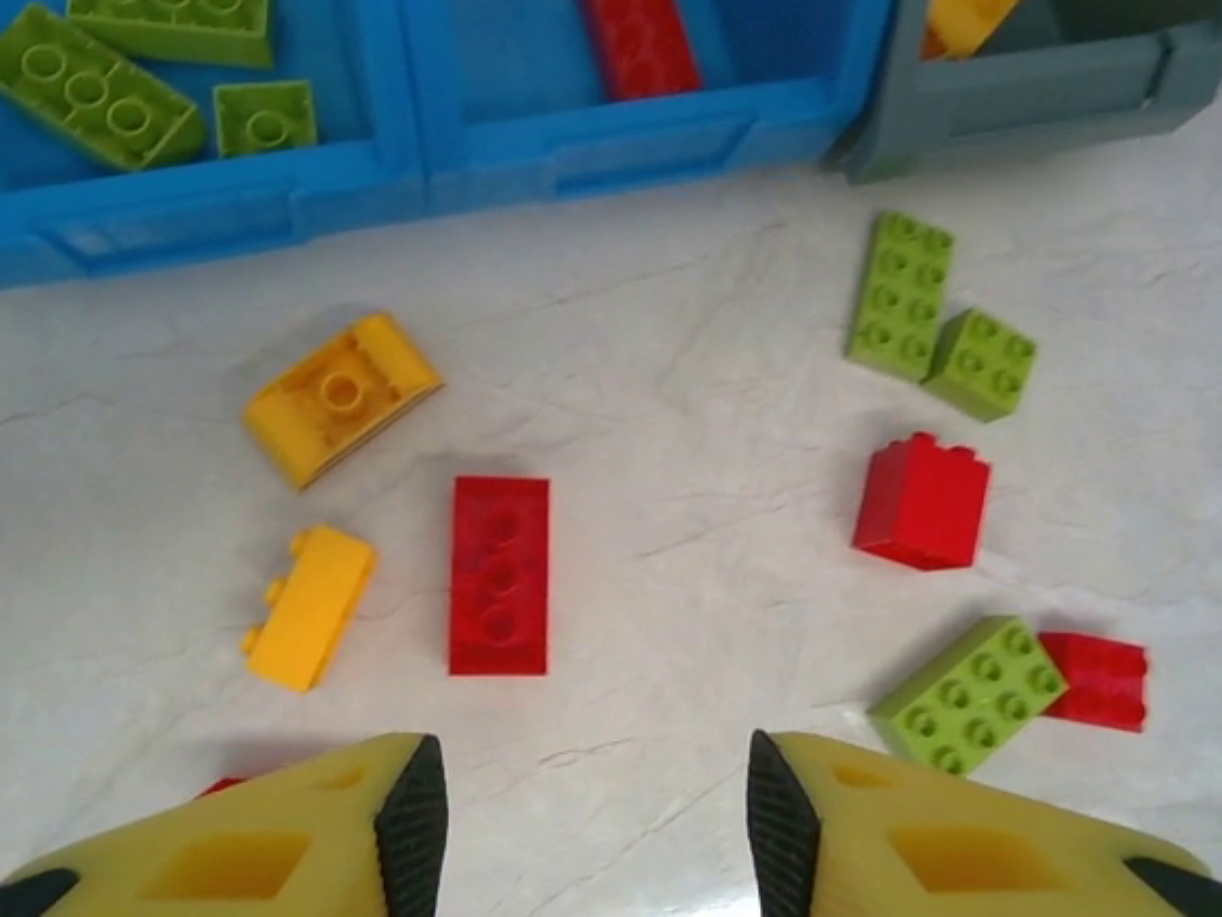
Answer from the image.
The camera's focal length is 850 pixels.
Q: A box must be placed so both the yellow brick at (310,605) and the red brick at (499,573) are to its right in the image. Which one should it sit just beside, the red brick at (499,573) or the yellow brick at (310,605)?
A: The yellow brick.
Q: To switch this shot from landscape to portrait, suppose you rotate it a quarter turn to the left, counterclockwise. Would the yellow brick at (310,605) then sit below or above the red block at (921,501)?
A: Below.
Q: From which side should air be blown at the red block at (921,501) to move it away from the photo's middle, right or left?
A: Left.
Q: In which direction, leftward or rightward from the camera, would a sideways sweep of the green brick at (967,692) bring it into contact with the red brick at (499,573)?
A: Leftward.
